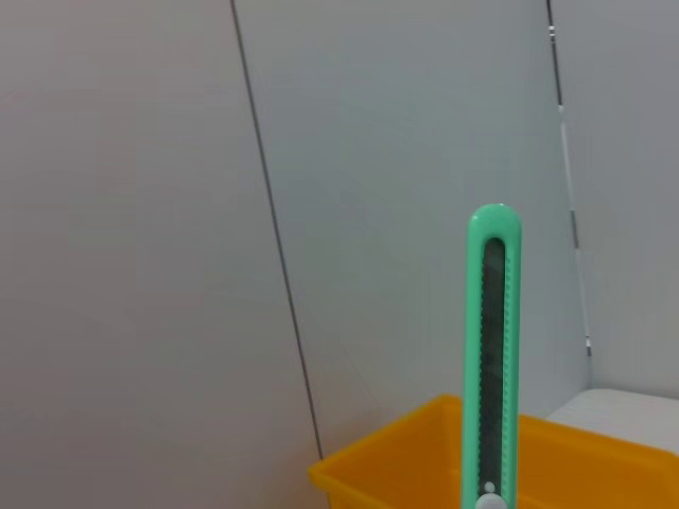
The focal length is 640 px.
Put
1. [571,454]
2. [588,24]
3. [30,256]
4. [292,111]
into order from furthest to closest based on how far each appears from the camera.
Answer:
[588,24]
[292,111]
[571,454]
[30,256]

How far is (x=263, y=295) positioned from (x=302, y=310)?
0.038 m

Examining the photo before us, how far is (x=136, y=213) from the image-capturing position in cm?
41.2

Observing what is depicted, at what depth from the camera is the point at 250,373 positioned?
1.531ft

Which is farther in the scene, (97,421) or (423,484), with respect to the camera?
(423,484)

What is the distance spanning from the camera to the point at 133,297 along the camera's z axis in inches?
16.17

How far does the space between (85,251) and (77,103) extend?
0.089 metres

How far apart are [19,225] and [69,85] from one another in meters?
0.088

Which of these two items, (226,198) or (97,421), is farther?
(226,198)

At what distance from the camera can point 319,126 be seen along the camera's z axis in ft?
1.658

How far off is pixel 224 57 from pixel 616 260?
0.489 m

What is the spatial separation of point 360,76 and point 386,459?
30.3cm

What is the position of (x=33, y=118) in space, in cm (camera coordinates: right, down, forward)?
(-17.1, -8.0, 37.3)

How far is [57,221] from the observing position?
1.254 feet

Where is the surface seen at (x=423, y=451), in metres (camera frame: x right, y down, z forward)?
(0.070, 0.148, 0.496)

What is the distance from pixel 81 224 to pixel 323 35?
24.1 centimetres

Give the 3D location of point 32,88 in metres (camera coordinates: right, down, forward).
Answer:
(-0.171, -0.097, 0.373)

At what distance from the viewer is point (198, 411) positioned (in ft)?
1.446

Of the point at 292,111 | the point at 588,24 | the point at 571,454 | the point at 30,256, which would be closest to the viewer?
the point at 30,256

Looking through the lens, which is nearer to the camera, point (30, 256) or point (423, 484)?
point (30, 256)

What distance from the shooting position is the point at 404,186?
22.31 inches

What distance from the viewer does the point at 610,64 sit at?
673mm

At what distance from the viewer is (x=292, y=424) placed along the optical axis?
49.1 cm
